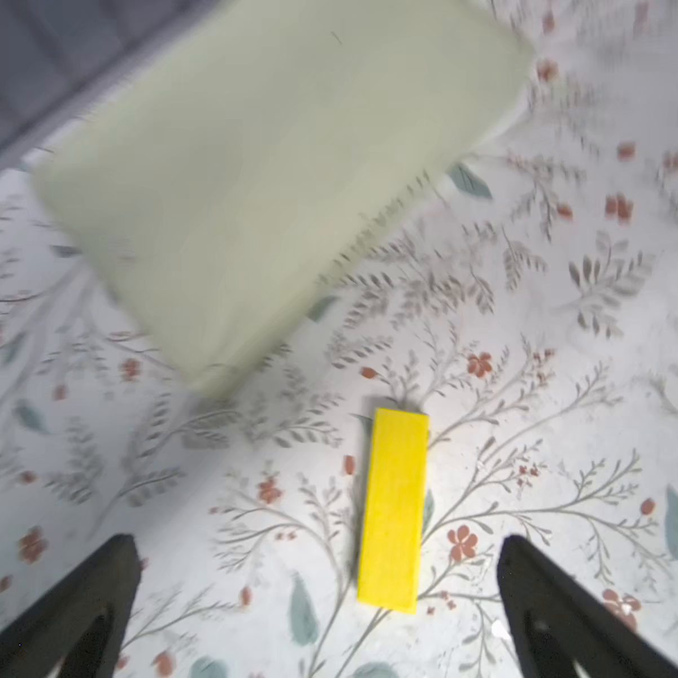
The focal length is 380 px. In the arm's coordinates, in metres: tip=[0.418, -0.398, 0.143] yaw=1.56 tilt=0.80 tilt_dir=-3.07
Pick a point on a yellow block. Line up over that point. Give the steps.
Yellow block: pixel (389, 568)
Going straight down, the gripper lands at: (334, 509)
Offset right in the picture ≈ 0.028 m
Offset up in the picture ≈ -0.025 m
Picture right, in the arm's axes = (cos(yaw), sin(yaw)) = (cos(1.56), sin(1.56)) = (0.011, 1.000)
Picture up, in the arm's axes = (-sin(yaw), cos(yaw)) = (-1.000, 0.011)
Move = offset right * picture right + offset up * picture up = 0.028 * (0.011, 1.000) + (-0.025) * (-1.000, 0.011) = (0.025, 0.028) m
Goal = tip + move = (0.418, -0.398) + (0.025, 0.028) = (0.443, -0.370) m
Length of the move = sqrt(0.025^2 + 0.028^2) = 0.038 m
Lined up before the move (within 0.02 m)? 0.038 >= 0.02, so no
